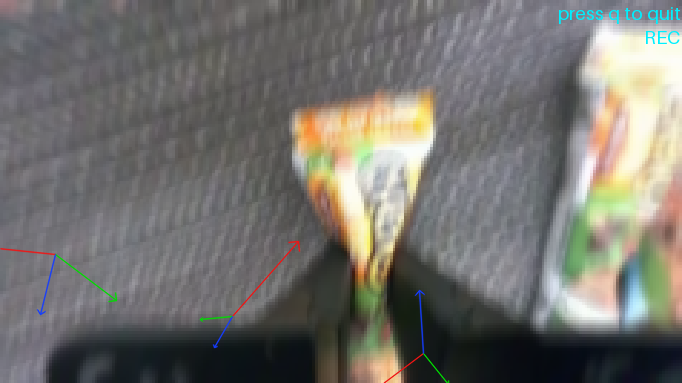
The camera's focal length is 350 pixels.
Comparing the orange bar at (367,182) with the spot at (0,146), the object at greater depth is the spot at (0,146).
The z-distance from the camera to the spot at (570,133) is 137 millimeters.
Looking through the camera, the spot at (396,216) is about 93 millimeters away.
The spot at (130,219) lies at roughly 124 millimeters from the camera.
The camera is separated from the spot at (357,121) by 96 millimeters.
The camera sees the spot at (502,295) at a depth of 157 millimeters.
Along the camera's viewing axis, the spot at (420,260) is 86 millimeters out.
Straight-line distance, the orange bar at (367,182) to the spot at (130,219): 90 millimeters.
